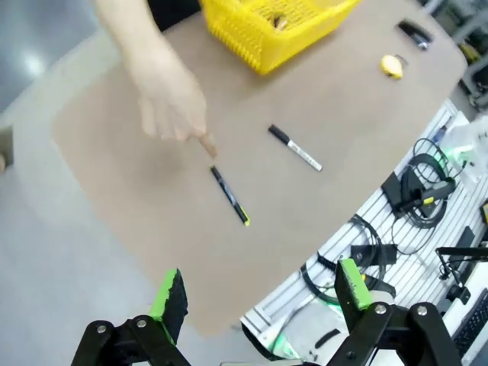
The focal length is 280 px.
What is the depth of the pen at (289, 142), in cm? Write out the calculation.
Actual span: about 13.5 cm
Edge pixels: (269, 126), (321, 168)
Span in the image = sqrt((321 - 269)^2 + (168 - 126)^2) = 67 px
Depth = focal length * actual span / span in the image = 280 * 13.5 / 67 = 56.4 cm
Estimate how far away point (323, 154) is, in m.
0.559
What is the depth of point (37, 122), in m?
1.361
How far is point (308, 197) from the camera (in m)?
0.542
